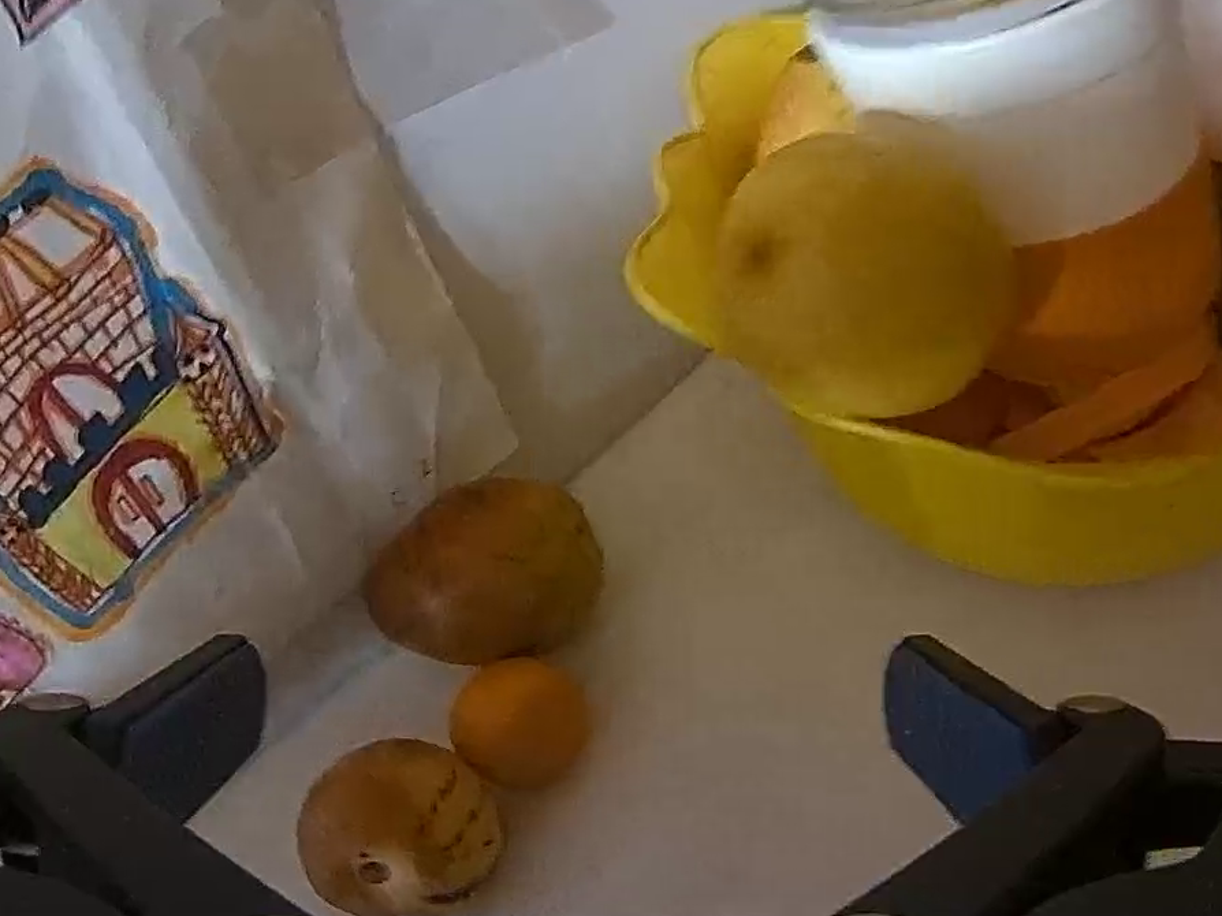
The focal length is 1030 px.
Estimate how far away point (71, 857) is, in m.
0.061
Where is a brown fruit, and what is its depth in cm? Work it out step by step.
Position in the image: (491, 573)
Edges: (466, 485), (499, 658)
Span in pixels = sqrt((499 - 466)^2 + (658 - 485)^2) = 176 px
Real span ≈ 4.7 cm
Distance = focal length * real span / span in pixels = 1030 * 4.7 / 176 = 27.5 cm
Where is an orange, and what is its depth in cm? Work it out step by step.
Position in the image: (521, 722)
Edges: (463, 685), (575, 759)
Span in pixels = sqrt((575 - 463)^2 + (759 - 685)^2) = 134 px
Real span ≈ 3.5 cm
Distance = focal length * real span / span in pixels = 1030 * 3.5 / 134 = 26.9 cm
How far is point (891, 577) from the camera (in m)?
0.267
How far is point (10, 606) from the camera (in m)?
0.219
